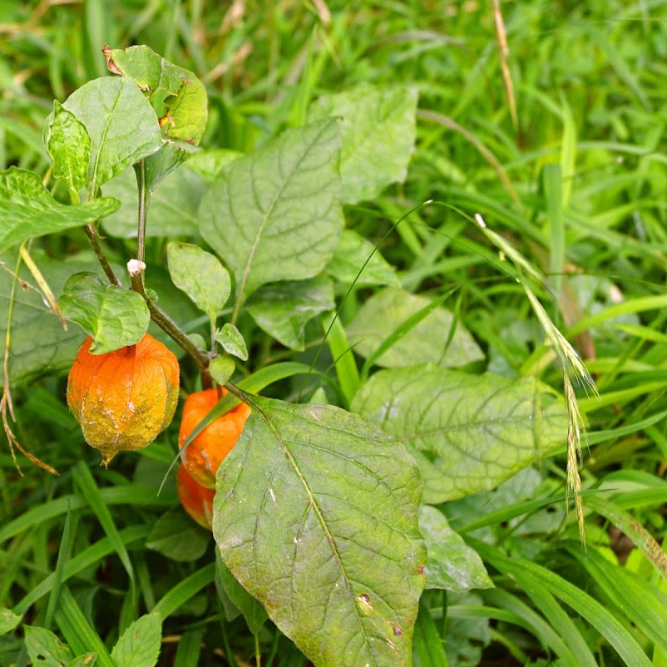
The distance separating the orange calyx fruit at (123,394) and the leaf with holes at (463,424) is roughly 16.8 centimetres.
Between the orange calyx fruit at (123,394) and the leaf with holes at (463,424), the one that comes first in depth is the orange calyx fruit.
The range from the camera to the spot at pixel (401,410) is 47.9 centimetres.
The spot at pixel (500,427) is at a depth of 46.0 centimetres.
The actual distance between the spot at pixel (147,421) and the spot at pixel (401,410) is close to 13.9 centimetres.
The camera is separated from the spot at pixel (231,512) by 40.1 centimetres.
